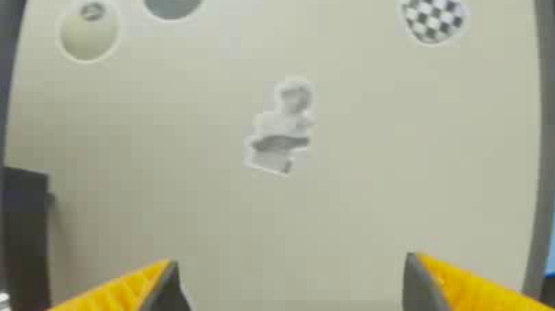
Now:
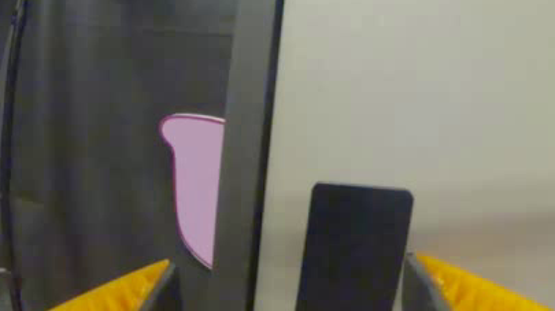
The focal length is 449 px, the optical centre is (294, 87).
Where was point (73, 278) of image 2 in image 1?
out of view
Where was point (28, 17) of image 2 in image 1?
out of view
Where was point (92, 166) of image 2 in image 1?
out of view
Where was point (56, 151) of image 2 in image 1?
out of view
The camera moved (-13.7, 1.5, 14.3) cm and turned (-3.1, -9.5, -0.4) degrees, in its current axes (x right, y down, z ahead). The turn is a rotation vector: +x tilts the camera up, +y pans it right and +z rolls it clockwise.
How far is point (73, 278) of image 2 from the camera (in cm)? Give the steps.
Match in image 1: out of view, so can't triangulate
Depth by eye ≈ 67.6 cm
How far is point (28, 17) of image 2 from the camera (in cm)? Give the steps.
Match in image 1: out of view, so can't triangulate
Depth by eye ≈ 74.2 cm
